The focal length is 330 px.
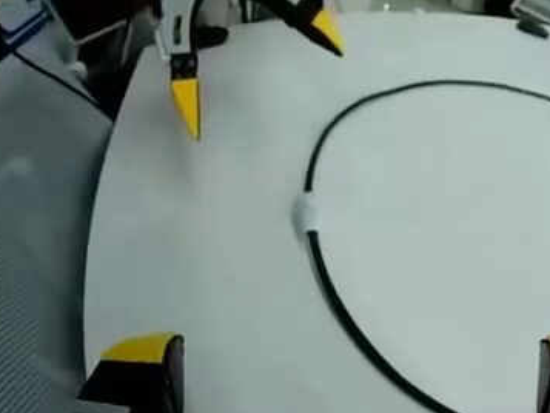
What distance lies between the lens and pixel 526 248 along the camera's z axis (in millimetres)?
208

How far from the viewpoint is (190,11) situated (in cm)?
23.0

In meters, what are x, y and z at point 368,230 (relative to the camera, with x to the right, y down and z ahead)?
(0.072, 0.019, 0.243)

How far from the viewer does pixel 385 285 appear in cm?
21.0

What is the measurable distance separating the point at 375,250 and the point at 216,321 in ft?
0.407

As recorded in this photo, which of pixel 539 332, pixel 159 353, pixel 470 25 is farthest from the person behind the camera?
pixel 470 25

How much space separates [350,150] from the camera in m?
0.308

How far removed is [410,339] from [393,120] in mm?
243

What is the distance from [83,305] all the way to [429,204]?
299 mm

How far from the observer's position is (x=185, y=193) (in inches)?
11.41

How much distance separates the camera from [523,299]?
181 mm

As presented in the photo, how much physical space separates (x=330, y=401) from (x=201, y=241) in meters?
0.151

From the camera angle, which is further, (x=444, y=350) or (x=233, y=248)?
(x=233, y=248)

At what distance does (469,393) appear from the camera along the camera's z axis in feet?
0.491

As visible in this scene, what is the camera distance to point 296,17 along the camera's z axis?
0.270 meters

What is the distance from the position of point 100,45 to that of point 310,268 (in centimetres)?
157.1

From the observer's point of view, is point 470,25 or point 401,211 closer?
point 401,211

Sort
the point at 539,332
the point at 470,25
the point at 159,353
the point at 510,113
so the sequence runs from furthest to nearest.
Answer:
the point at 470,25
the point at 510,113
the point at 539,332
the point at 159,353

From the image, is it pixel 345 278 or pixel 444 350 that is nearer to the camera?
pixel 444 350

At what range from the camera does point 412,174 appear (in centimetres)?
27.8

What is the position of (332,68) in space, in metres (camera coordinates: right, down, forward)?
(0.076, -0.197, 0.431)

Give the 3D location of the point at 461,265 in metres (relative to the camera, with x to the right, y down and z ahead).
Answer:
(0.135, 0.047, 0.210)

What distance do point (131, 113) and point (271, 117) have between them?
20.0cm
